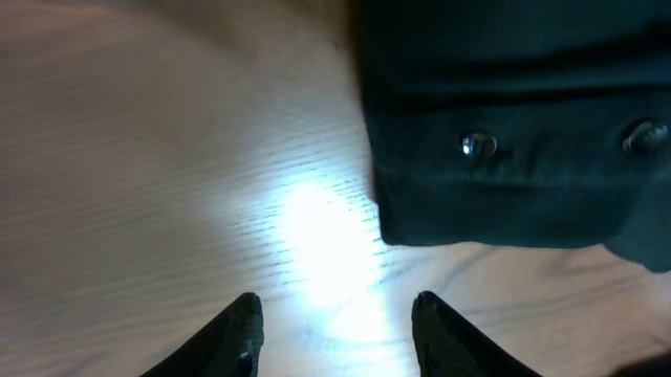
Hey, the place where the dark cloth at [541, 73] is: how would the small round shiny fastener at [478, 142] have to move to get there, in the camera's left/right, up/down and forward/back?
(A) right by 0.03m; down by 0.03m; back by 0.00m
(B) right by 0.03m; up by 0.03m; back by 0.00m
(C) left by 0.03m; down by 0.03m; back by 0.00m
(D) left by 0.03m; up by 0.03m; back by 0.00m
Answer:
(B)
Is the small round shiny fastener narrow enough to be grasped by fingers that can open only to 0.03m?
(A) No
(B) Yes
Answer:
(B)
